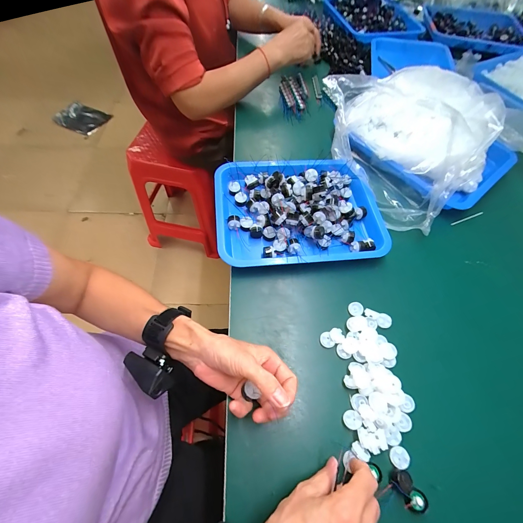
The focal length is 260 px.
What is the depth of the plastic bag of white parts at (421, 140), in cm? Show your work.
Edge pixels: (334, 130), (503, 130)
Physical size: about 32.4 cm
Apparent size = 503 - 334 = 169 px
Distance from the camera = focal length * physical size / apparent size = 260 * 32.4 / 169 = 49.8 cm
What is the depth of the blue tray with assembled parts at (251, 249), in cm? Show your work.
Edge pixels: (215, 218), (378, 207)
Physical size: about 28.4 cm
Apparent size = sqrt((378 - 215)^2 + (218 - 207)^2) = 163 px
Distance from the camera = focal length * physical size / apparent size = 260 * 28.4 / 163 = 45.3 cm
